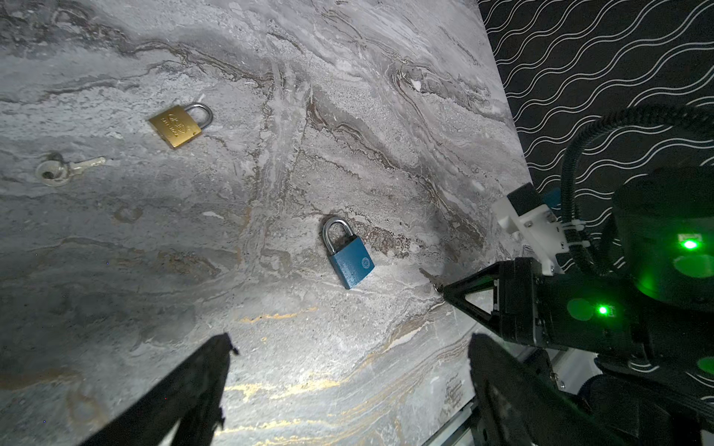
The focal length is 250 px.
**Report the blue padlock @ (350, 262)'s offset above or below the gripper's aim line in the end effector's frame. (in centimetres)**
6 down

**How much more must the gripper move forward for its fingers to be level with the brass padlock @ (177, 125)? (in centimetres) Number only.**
13

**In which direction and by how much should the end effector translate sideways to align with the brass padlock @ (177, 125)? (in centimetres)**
13 to the left

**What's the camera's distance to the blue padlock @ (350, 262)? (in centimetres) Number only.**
24

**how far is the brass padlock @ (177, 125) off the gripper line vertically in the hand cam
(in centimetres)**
6 up

